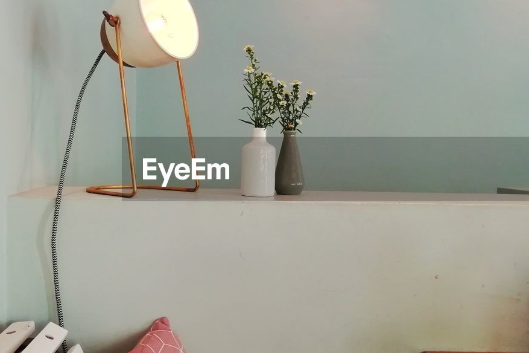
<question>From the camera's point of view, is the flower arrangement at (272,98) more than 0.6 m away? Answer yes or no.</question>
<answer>yes</answer>
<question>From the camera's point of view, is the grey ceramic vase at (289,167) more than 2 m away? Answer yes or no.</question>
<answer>no</answer>
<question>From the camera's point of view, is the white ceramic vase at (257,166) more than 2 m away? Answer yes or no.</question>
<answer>no</answer>
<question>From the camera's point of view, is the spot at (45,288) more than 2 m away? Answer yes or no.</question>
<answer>no</answer>
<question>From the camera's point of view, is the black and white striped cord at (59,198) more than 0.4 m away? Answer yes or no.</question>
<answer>yes</answer>
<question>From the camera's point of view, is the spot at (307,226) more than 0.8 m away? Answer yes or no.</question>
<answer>yes</answer>
